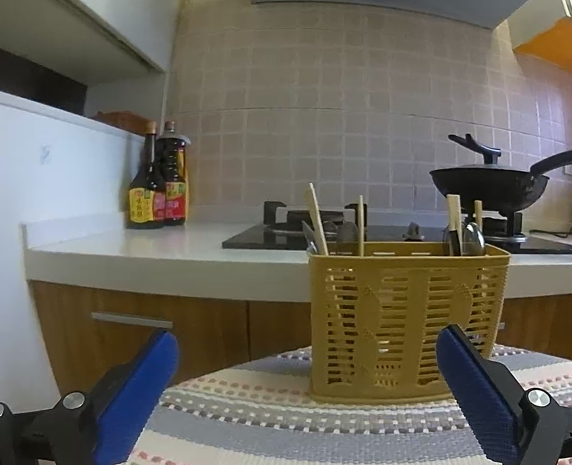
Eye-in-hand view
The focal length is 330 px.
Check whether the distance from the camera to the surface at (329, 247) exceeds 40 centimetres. Nope
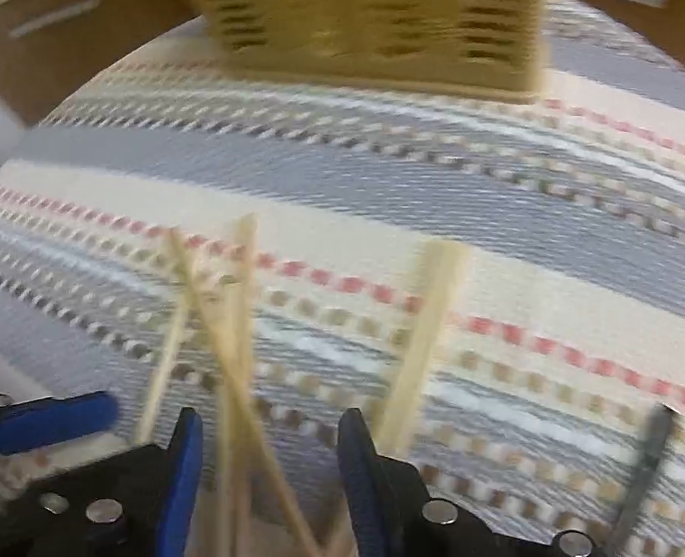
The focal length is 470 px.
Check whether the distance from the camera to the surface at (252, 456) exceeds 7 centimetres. Yep
